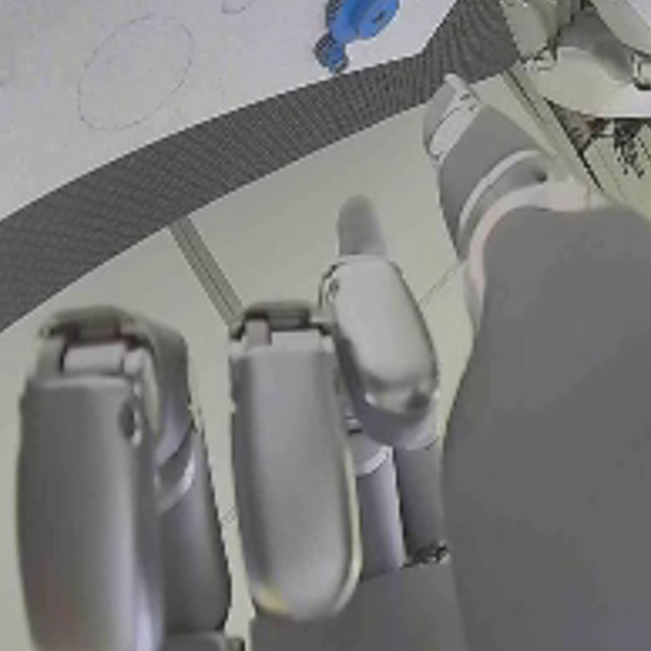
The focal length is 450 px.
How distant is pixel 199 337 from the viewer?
1099 mm

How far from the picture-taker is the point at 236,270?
3.858 ft

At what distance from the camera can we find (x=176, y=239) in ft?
3.679

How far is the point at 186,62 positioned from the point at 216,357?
0.905 metres

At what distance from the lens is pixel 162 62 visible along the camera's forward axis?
22.4 cm

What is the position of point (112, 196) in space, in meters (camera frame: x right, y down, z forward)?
(-0.144, -0.064, 0.290)

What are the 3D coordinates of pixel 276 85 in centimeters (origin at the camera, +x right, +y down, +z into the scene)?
(-4.1, -13.7, 31.8)

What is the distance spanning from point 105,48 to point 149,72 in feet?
0.112

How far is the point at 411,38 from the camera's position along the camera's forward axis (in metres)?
0.388

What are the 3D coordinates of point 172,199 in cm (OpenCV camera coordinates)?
(-12.2, -7.5, 35.1)

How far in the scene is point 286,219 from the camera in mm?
1241

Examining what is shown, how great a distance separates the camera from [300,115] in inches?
15.25

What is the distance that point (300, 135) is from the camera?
0.420 m

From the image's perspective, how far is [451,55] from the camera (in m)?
0.490
